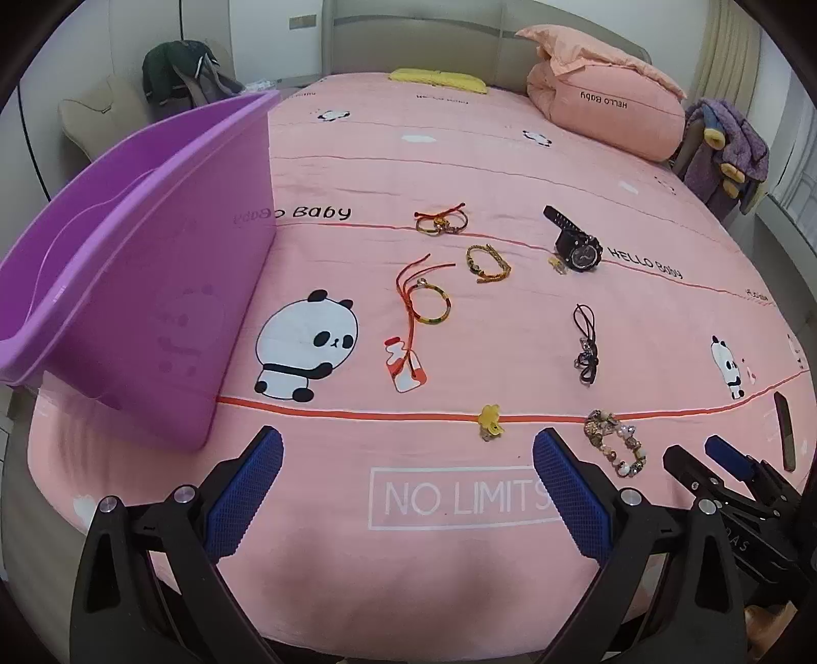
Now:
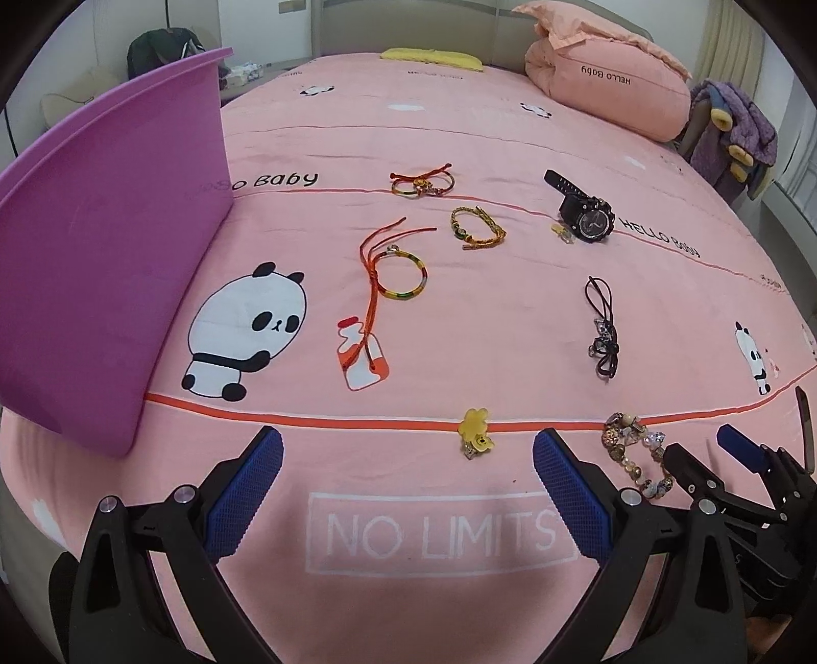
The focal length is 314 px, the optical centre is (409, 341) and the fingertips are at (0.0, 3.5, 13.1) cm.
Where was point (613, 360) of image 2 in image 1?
[593, 370]
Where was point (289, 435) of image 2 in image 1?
[353, 427]
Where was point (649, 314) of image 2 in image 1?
[628, 333]
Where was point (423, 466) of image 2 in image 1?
[453, 446]
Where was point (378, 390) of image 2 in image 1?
[419, 392]
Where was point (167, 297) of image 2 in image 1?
[229, 315]
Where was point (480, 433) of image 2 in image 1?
[494, 422]
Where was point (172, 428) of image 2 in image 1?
[245, 425]
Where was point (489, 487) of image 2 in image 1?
[501, 461]
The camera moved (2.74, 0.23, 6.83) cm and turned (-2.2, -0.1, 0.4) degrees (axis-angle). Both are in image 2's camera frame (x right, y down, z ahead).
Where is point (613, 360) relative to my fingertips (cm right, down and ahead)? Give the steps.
Same point in image 1: (593, 370)
Lens distortion: large, but it mostly cancels out here
Corrected for the turn = (593, 370) rotated by (2.2, 0.1, -0.4) degrees = (593, 357)
Disparity in x = 593 − 613 = -20 px
Pixels from centre = 593 − 409 = 184 px
Depth = (focal length × move right − pixels from centre × move ahead) ÷ disparity = (314 × 2.74 − 184 × 6.83) ÷ (-20) = (860.36 − 1256.72) ÷ (-20) = -396.36 ÷ (-20) = 19.8 cm
Right of the camera ≈ 15.2 cm
Down from the camera ≈ 1.5 cm
From the fingertips = (right, down, depth) − fingertips = (15.2, 1.5, 19.8) − (0.0, 3.5, 13.1) = (15.2, -2.0, 6.7) cm
Would closing now pinch that exact spot? no
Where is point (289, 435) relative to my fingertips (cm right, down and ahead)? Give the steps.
Same point in image 1: (353, 427)
Lens distortion: too large to triangulate
Depth by eye ≈ 16.6 cm
Right of the camera ≈ -6.9 cm
Down from the camera ≈ 5.4 cm
From the fingertips = (right, down, depth) − fingertips = (-6.9, 5.4, 16.6) − (0.0, 3.5, 13.1) = (-6.9, 1.9, 3.5) cm
Would closing now pinch that exact spot? no
